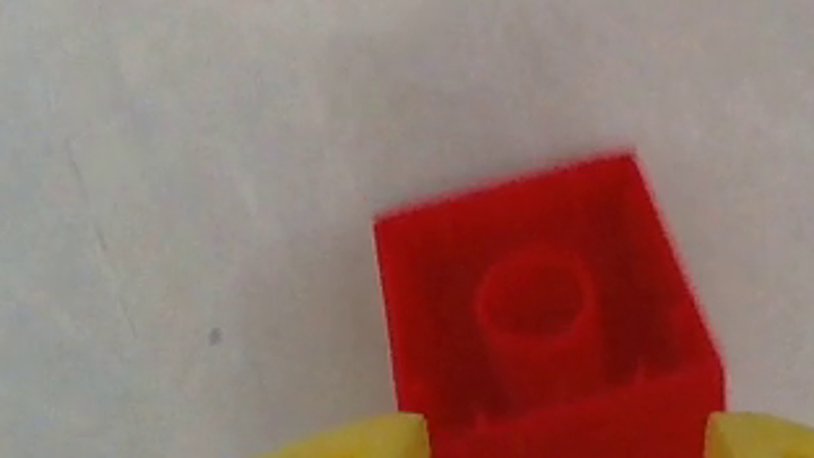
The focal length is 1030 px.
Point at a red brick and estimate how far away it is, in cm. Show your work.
Position in the image: (544, 339)
Edges: (398, 406), (704, 312)
Size in pixels = sqrt((704 - 398)^2 + (406 - 312)^2) = 320 px
Real size ≈ 3.3 cm
Distance = focal length * real size / size in pixels = 1030 * 3.3 / 320 = 10.6 cm
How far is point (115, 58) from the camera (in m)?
0.121
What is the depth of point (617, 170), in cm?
12.2
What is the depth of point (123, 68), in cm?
12.1
